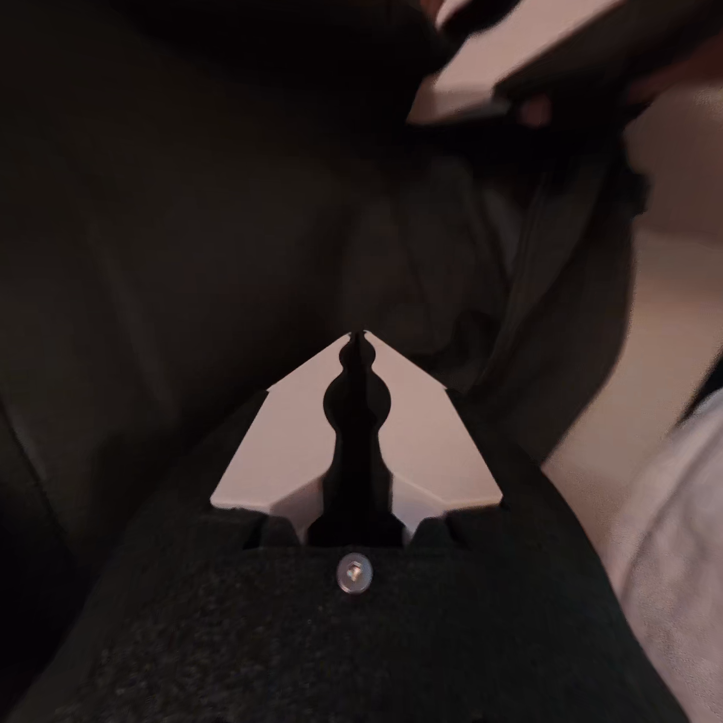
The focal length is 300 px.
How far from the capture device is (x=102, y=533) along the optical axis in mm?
133

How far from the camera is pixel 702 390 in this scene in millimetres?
176

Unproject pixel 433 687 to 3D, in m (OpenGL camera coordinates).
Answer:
(0.009, -0.042, -0.039)

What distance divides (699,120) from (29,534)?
38.0cm

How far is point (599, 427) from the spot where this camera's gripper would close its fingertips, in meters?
0.15

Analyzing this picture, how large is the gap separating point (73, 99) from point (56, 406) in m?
0.11

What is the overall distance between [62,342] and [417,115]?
7.34 inches

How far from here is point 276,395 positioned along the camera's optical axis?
9.3 centimetres

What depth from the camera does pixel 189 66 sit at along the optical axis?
0.383 ft

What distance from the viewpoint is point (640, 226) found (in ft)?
0.55

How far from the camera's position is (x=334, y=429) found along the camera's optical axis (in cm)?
8.2

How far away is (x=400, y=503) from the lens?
7.1 centimetres

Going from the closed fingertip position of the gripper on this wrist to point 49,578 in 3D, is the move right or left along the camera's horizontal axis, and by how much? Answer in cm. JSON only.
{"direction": "left", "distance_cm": 13.5}

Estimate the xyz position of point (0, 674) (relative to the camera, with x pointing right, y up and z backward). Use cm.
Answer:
(-15.4, -13.4, -13.0)

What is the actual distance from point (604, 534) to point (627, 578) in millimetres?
65

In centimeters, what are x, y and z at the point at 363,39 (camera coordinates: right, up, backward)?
(0.1, 12.5, -11.7)

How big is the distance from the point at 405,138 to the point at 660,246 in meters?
0.15

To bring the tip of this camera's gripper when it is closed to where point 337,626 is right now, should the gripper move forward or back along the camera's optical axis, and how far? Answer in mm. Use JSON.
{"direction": "back", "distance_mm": 109}

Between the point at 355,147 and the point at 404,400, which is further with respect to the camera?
the point at 355,147

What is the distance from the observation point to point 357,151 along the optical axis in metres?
0.16

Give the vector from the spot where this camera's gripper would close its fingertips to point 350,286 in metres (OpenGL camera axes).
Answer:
(-0.006, 0.025, -0.008)

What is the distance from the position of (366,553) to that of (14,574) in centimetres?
17.4

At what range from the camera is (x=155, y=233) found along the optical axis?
0.418 feet

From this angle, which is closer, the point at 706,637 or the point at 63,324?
the point at 63,324

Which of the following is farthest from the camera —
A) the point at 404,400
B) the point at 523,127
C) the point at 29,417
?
the point at 523,127

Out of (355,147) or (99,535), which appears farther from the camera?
(355,147)

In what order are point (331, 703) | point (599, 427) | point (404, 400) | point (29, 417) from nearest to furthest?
1. point (331, 703)
2. point (404, 400)
3. point (29, 417)
4. point (599, 427)
